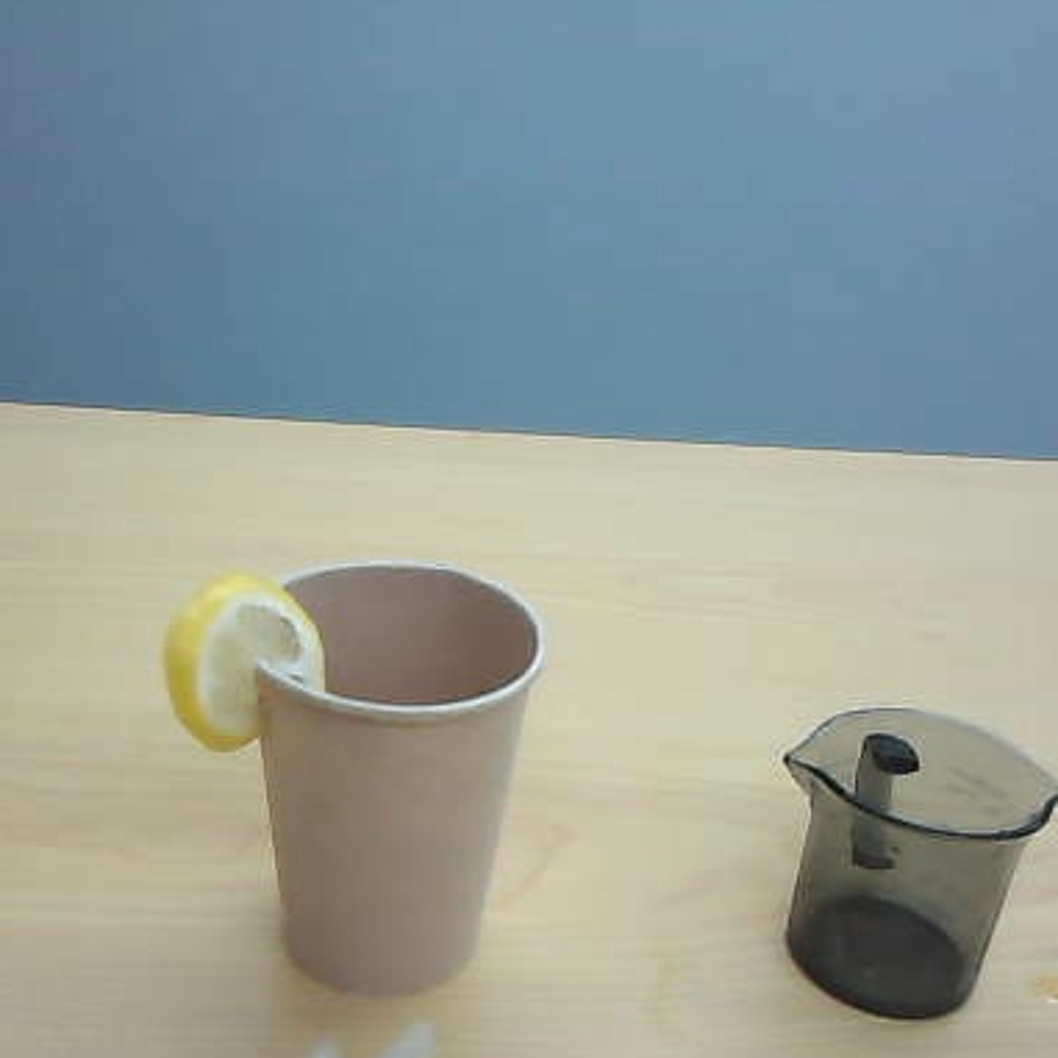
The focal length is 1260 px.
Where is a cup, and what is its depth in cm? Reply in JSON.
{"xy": [390, 762], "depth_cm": 27.8}
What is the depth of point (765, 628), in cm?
52.0
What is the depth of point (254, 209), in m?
0.664
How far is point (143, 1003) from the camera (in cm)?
31.7
